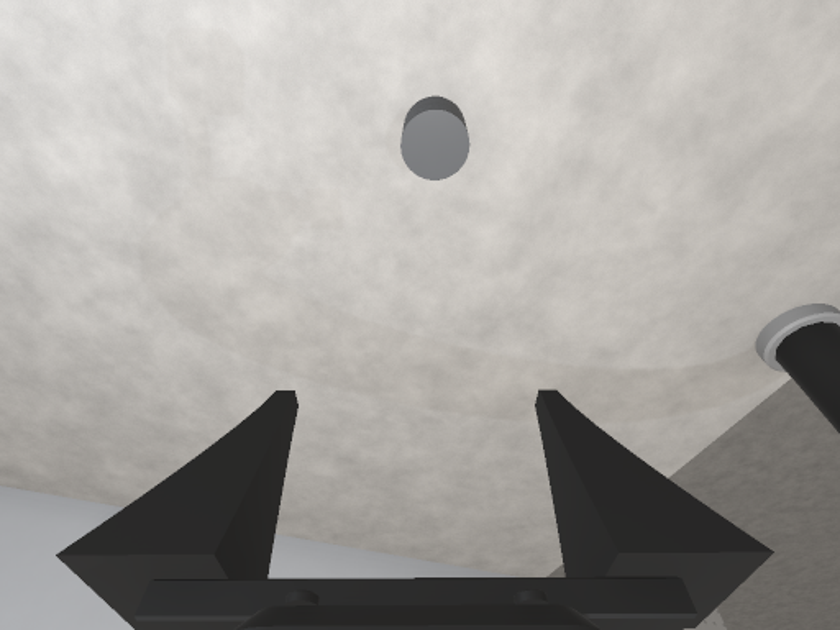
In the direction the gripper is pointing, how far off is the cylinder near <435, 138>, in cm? Estimated 27.9 centimeters.
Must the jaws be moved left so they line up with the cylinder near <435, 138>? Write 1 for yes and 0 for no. 0
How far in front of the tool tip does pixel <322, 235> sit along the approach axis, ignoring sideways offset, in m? Pixel <322, 235> is 0.328 meters ahead.
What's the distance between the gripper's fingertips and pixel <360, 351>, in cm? Pixel <360, 351> is 43.7 centimeters away.
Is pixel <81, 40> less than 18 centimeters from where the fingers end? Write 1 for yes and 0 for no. 0
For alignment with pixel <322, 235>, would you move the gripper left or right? From what I can see, left.
